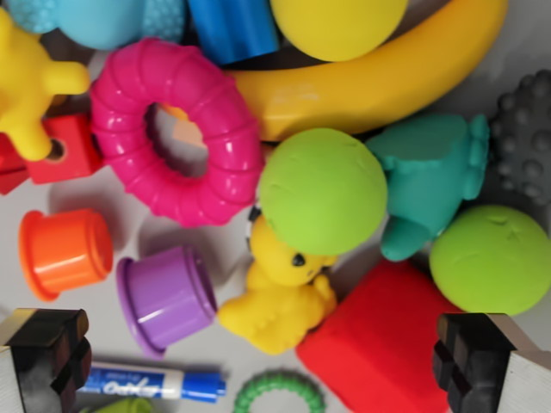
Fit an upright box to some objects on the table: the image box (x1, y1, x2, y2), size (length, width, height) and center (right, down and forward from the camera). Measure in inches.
1. purple cup: [116, 246, 217, 360]; [2.1, 1.5, 2.2]; [-2.2, 1.8, 9.7] in
2. orange cup: [19, 209, 113, 301]; [1.8, 1.3, 1.9]; [-4.3, 0.8, 9.6] in

